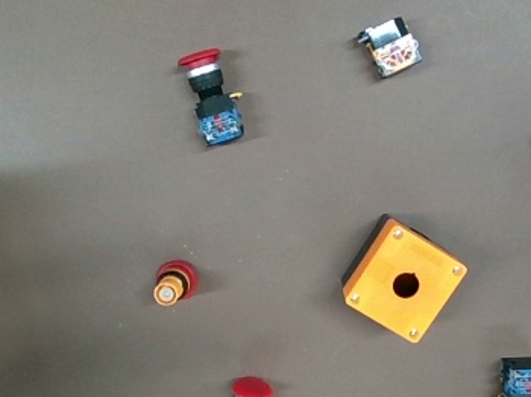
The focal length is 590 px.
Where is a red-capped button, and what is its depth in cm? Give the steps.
Position in the image: (251, 390)
Edge pixels: (232, 390), (272, 390)
Apparent size = 272 − 232 = 40 px
True size ≈ 3.7 cm
Distance from the camera = focal length × true size ÷ apparent size = 590 × 3.7 ÷ 40 = 54.6 cm
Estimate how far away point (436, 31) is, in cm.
50.0
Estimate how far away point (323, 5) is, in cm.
49.9
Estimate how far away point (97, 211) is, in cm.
54.0
